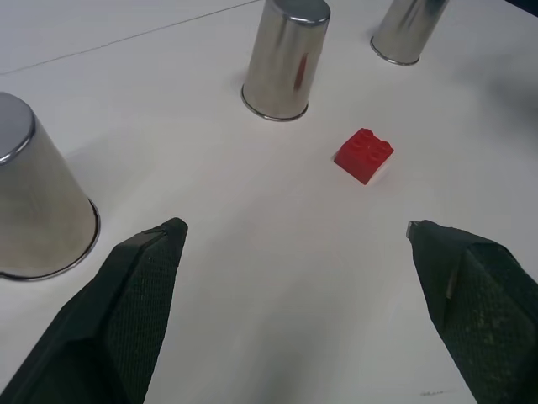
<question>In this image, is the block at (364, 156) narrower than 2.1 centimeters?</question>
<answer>No.</answer>
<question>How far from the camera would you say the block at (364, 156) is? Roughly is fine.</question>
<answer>10 inches.</answer>
